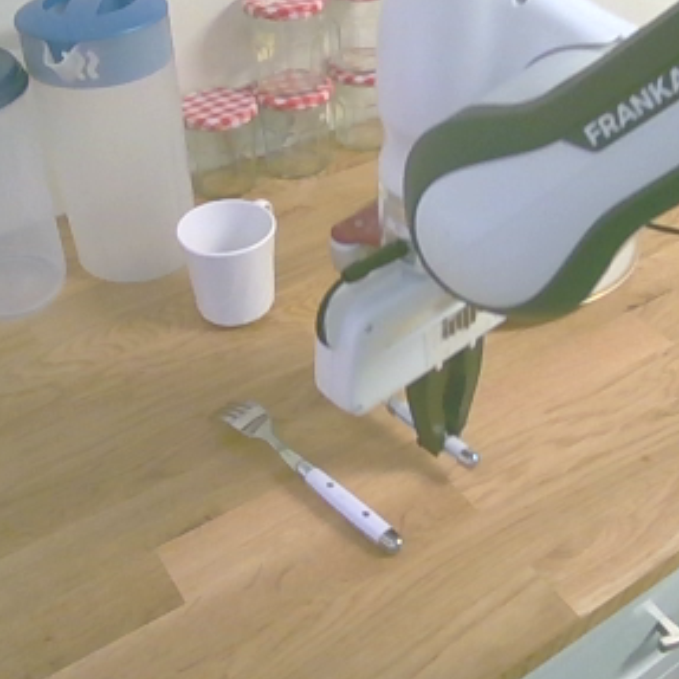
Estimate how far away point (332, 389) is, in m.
0.548
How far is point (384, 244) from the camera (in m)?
0.552
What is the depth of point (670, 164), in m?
0.341
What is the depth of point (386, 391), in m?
0.562
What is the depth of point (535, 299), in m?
0.392
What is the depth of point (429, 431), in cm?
64.9
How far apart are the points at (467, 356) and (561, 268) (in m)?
0.251
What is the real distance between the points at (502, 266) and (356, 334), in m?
0.153
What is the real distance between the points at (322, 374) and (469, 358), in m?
0.121
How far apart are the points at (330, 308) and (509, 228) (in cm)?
16.4
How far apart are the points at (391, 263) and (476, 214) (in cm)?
15.5
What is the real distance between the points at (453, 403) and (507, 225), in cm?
29.3
